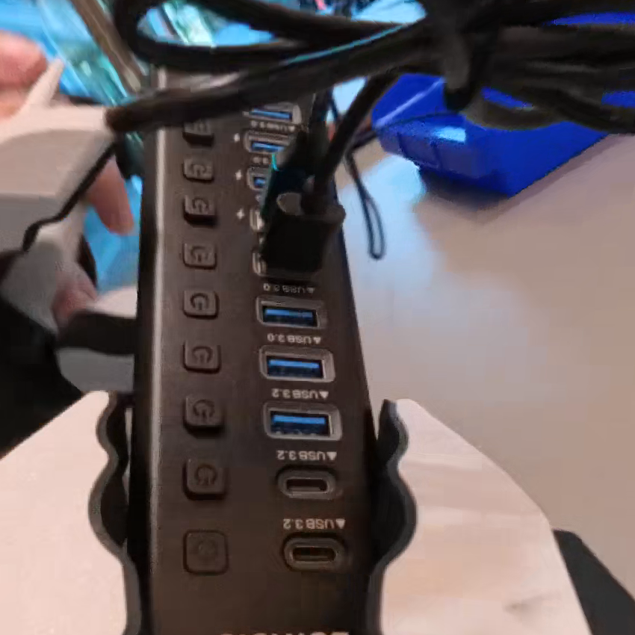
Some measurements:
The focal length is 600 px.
(1) Is the distance from the camera to the black plug @ (301, 225) greater than the distance to the long black USB hub @ (235, 613)? (yes/no)
Solution: Yes.
(2) How long would a straight line from the spot at pixel (414, 489) to the long black USB hub @ (235, 613) be? No need to be exact.
Solution: 38 mm.
(3) From where this photo was taken, how far away is the spot at pixel (254, 57)? No need to be exact.
Solution: 114 mm.
